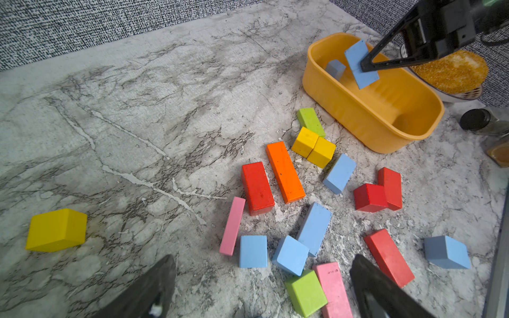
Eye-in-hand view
(1) side-to-side offset of the yellow cube at (57, 230) from fingertips
1) 19.3 centimeters left 2) 19.3 centimeters right
Solution: 1
(2) side-to-side offset of the red block at (393, 265) from fingertips
1) 16.4 centimeters right 2) 16.4 centimeters left
Solution: 1
(3) side-to-side offset of the blue cube at (446, 251) from fingertips
1) 23.6 centimeters right 2) 23.6 centimeters left
Solution: 1
(4) side-to-side offset of the small blue block at (253, 243) from fingertips
Solution: 0.7 centimeters left
(5) gripper pushed 10 centimeters where it points... still short of the small blue block at (253, 243)?
1) Yes 2) No
Solution: 2
(6) What is the depth value of the blue cube at (446, 251)?
1) 22.5 centimeters 2) 41.2 centimeters
Solution: 1
